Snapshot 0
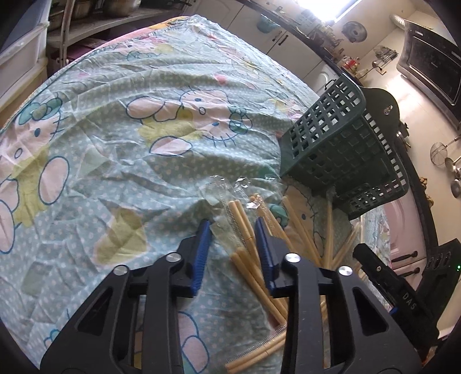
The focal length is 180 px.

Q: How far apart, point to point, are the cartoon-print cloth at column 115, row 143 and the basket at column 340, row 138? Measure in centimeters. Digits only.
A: 18.6
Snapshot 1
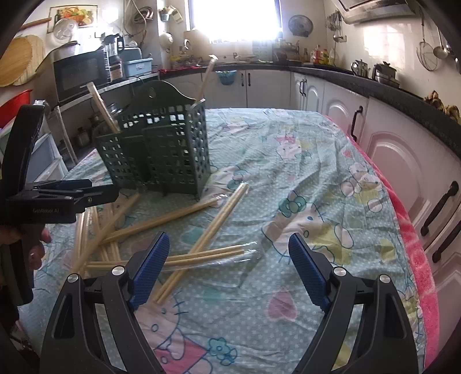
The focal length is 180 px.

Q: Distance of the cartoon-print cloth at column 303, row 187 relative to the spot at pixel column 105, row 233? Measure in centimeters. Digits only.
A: 28.2
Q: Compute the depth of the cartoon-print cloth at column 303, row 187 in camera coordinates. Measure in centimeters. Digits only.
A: 24.1
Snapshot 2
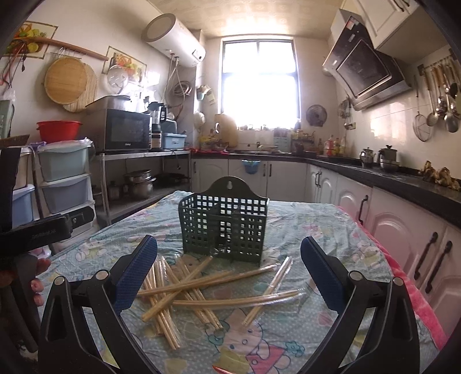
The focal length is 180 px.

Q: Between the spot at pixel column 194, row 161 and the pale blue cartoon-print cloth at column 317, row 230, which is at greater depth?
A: spot at pixel column 194, row 161
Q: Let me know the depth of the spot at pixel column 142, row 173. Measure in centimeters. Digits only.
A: 119.0
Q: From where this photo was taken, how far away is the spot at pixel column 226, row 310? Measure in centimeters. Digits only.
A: 21.1
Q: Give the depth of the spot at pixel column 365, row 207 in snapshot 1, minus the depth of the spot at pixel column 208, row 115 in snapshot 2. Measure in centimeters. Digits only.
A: -211.3
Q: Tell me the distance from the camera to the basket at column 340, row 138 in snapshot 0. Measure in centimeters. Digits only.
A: 13.6
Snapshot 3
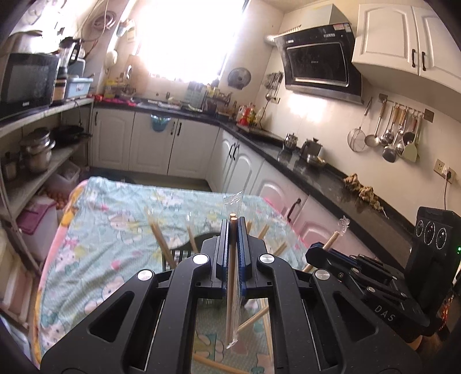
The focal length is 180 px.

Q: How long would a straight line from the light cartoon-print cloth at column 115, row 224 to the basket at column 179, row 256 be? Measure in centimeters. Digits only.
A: 24.9
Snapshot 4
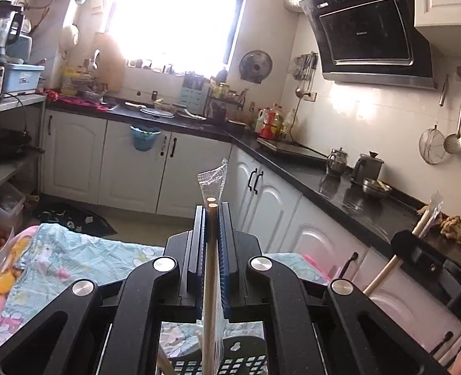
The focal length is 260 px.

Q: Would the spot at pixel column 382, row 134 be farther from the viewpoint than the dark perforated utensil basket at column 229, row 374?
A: Yes.
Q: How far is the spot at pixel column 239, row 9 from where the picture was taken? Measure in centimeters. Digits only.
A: 194.7
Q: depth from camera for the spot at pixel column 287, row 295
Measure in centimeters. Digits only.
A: 6.9
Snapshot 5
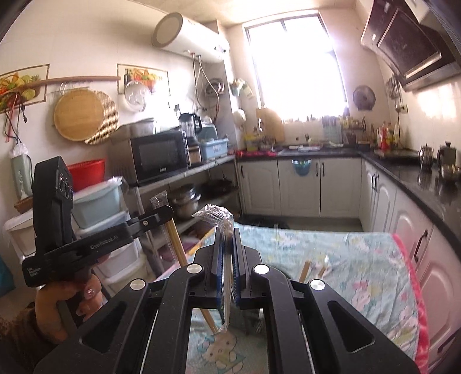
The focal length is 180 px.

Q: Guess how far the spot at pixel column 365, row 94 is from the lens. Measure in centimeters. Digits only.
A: 142.6
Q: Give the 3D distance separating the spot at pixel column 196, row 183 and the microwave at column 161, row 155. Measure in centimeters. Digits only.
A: 88.3
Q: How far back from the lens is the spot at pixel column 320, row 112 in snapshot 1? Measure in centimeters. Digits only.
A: 76.3
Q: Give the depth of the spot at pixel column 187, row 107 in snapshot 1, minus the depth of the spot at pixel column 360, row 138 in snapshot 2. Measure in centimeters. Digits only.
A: -112.4
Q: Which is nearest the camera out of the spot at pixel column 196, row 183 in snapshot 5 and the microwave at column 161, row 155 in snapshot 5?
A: microwave at column 161, row 155 in snapshot 5
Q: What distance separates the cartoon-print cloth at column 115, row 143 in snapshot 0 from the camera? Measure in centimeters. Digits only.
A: 10.8
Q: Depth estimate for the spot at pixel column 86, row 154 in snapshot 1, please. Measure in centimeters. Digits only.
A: 80.7
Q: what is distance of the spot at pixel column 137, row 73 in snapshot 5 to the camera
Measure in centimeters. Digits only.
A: 117.7
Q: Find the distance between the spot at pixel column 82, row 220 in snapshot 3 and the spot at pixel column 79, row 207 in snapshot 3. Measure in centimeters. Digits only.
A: 5.5
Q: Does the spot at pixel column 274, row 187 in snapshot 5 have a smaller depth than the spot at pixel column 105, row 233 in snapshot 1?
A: No.
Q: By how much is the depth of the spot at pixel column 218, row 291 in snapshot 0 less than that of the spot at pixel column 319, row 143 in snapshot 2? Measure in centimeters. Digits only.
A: 190.9
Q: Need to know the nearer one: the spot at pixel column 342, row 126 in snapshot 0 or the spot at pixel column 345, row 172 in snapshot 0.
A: spot at pixel column 342, row 126 in snapshot 0
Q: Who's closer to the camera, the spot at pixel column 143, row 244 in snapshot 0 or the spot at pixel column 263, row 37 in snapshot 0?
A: spot at pixel column 143, row 244 in snapshot 0
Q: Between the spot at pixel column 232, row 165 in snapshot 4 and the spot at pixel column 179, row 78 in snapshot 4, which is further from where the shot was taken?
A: spot at pixel column 179, row 78 in snapshot 4
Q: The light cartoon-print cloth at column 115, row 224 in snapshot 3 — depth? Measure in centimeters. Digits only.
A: 39.8
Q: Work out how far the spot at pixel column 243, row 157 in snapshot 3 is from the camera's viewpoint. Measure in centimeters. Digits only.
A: 123.3
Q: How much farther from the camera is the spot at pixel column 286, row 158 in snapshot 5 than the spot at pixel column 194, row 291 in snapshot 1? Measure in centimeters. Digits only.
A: 148.0
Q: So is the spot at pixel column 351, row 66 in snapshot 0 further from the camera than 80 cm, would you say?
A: Yes.
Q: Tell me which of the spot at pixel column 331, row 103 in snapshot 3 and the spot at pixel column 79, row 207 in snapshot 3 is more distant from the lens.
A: spot at pixel column 331, row 103 in snapshot 3
